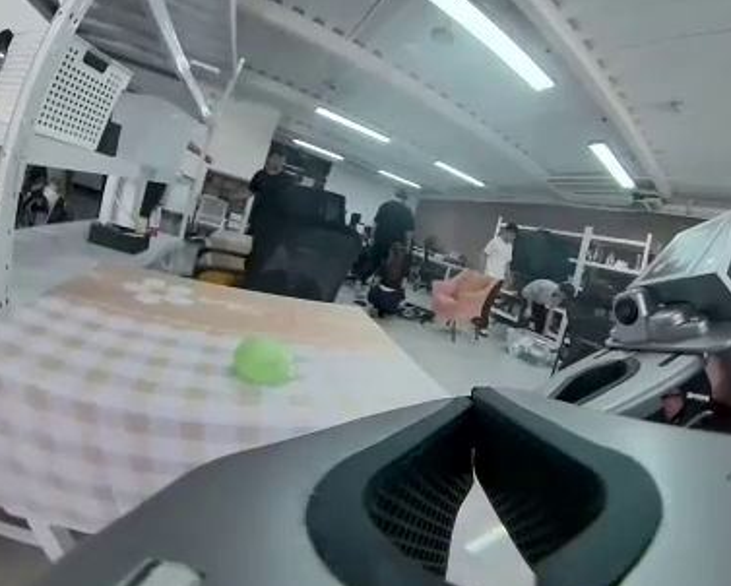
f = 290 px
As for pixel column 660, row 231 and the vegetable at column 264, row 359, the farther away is pixel column 660, row 231.
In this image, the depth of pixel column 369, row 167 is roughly 5.1 m.
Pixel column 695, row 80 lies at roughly 0.9 m from the camera.
